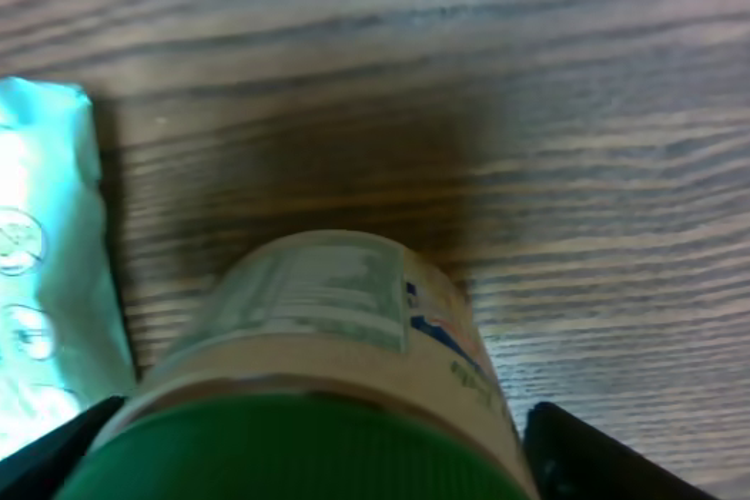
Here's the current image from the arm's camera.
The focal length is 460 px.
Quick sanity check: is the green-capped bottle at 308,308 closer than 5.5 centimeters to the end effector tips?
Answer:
yes
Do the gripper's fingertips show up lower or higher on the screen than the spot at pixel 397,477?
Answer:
higher
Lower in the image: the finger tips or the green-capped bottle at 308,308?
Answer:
the finger tips
